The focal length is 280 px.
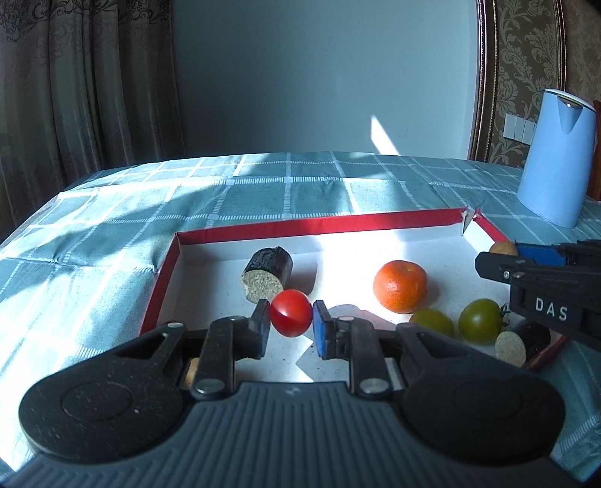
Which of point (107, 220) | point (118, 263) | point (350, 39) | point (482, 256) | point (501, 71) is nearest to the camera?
point (482, 256)

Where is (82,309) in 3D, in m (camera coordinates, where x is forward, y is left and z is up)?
(0.198, 0.192, -0.066)

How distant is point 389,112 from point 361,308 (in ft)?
3.053

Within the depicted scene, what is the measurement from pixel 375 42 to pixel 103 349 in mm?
1098

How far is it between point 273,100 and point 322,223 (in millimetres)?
922

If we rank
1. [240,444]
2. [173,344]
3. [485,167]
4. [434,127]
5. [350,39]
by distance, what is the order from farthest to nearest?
[434,127] > [350,39] > [485,167] > [173,344] > [240,444]

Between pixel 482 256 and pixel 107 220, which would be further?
pixel 107 220

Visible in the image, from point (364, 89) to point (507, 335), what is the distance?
3.218 ft

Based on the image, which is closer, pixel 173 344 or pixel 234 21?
pixel 173 344

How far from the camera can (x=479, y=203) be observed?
36.8cm

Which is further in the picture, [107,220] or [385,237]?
[107,220]

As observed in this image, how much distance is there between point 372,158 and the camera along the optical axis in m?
0.534

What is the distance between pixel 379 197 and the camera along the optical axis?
37.6 cm

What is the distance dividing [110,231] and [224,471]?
1.183 feet

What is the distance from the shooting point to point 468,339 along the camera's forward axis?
0.543ft

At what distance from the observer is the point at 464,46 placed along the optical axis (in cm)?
68.2

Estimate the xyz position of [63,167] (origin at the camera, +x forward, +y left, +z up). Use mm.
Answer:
(624, 703, 215)

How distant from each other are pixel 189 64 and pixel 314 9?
1.876 ft

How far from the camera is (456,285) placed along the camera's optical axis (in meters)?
0.222

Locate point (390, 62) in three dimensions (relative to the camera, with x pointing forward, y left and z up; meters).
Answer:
(0.817, -0.353, 0.629)

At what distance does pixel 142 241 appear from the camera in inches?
11.31

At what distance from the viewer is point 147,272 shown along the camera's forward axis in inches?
9.63

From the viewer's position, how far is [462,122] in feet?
2.745
